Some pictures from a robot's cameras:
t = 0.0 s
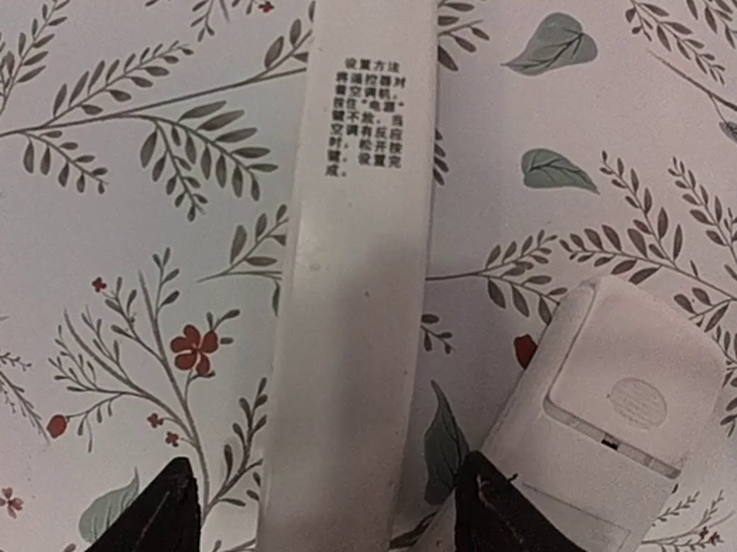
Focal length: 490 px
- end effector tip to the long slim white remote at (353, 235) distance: 52 mm
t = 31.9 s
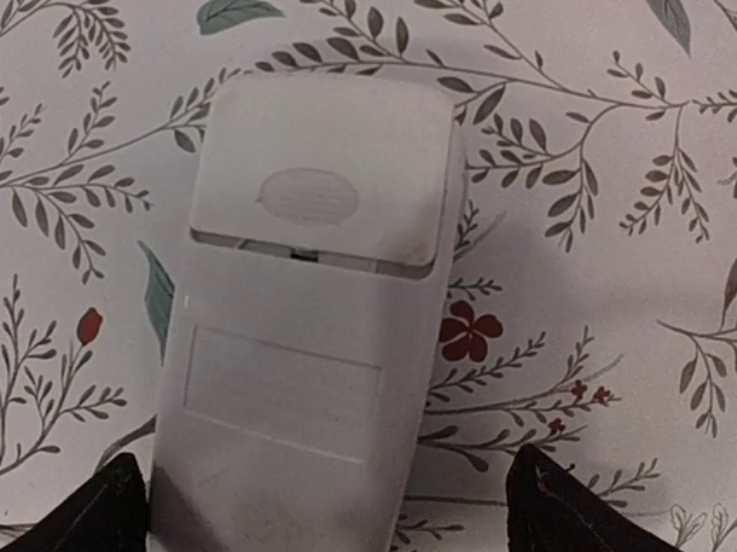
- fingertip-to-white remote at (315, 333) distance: 35 mm
